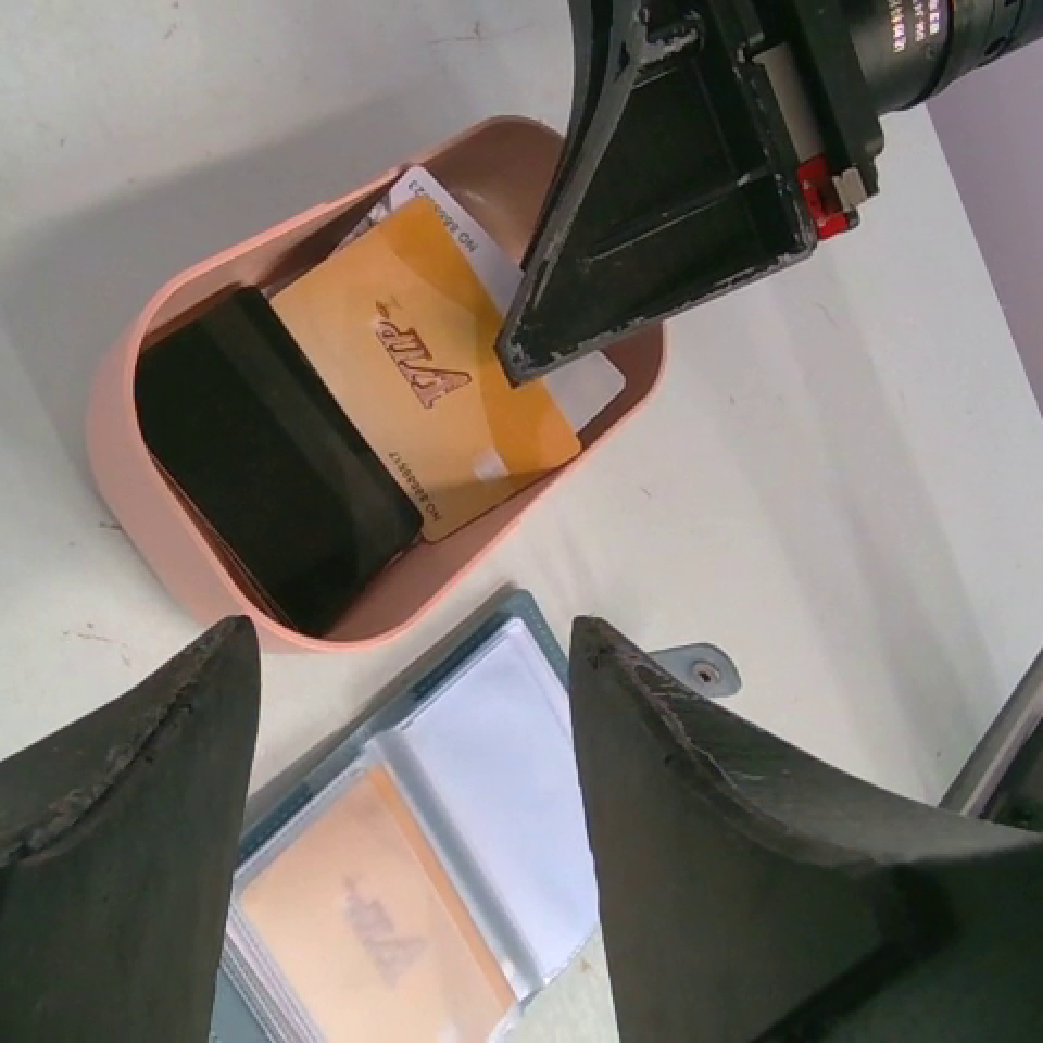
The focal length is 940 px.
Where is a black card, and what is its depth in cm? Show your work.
Pixel: (268, 461)
Edges: (173, 331), (361, 592)
Span in pixels = √((361 − 173)² + (592 − 331)²) = 322 px
True span ≈ 8.6 cm
Distance from the camera = focal length × true span / span in pixels = 940 × 8.6 / 322 = 25.1 cm
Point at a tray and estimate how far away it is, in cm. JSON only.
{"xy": [129, 435], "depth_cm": 20.2}
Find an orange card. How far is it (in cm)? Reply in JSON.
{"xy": [366, 924], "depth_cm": 24.7}
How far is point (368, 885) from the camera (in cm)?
24.9
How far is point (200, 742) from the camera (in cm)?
10.7
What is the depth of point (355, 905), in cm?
24.6
